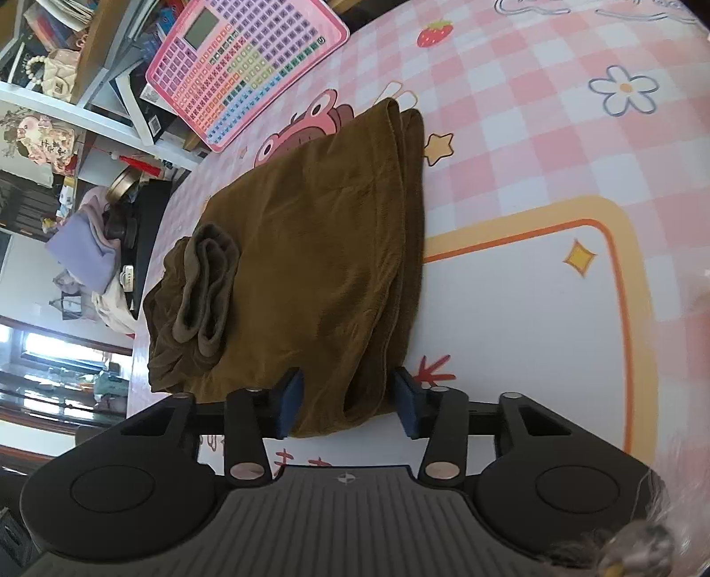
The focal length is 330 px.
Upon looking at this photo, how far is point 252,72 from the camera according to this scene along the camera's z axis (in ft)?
1.215

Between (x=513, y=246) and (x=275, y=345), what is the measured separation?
0.514ft

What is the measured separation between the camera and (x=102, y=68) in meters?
0.432

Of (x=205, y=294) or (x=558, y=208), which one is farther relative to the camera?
(x=205, y=294)

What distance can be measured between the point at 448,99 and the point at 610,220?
0.443 feet

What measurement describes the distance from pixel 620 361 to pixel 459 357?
7.5 cm

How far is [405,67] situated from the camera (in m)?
0.226

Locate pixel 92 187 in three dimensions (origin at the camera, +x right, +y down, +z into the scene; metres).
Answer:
(-0.791, -0.343, 0.787)

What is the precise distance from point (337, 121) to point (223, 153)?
305 mm

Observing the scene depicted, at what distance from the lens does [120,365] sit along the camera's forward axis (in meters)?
3.177

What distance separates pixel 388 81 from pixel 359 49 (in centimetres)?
10.0

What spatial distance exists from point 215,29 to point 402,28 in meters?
0.270

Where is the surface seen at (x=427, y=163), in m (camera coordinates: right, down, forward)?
(0.052, -0.081, 0.188)

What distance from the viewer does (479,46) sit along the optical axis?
175 mm

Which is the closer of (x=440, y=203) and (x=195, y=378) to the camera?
(x=440, y=203)

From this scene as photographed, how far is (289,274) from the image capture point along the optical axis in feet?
0.742

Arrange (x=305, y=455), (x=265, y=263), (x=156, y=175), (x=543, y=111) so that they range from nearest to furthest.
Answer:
(x=543, y=111), (x=305, y=455), (x=265, y=263), (x=156, y=175)

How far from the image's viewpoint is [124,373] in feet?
10.421

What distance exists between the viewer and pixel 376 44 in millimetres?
268

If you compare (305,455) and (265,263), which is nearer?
(305,455)

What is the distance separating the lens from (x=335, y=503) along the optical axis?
0.048 metres

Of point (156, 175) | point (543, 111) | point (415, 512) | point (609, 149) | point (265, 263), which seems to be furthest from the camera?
point (156, 175)

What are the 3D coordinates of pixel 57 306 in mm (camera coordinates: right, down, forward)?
(-2277, 83, 1913)
